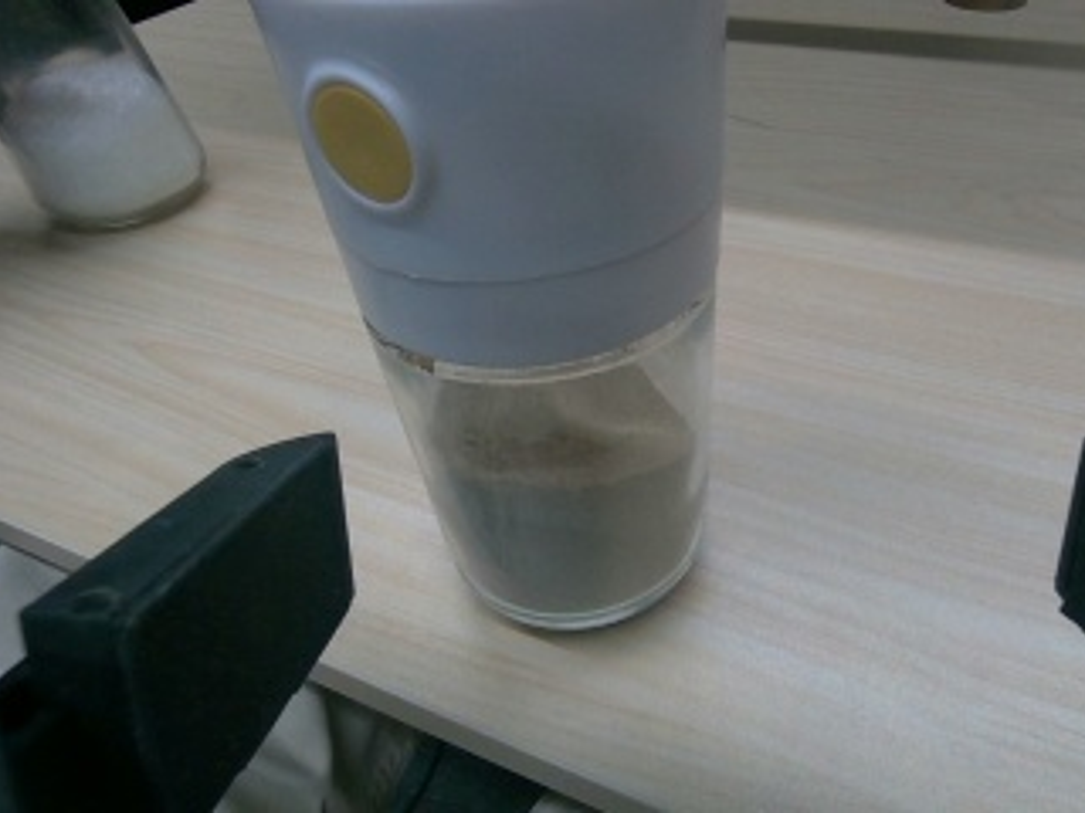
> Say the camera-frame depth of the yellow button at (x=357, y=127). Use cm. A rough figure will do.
Around 7 cm.
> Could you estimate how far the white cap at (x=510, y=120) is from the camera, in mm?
67 mm.
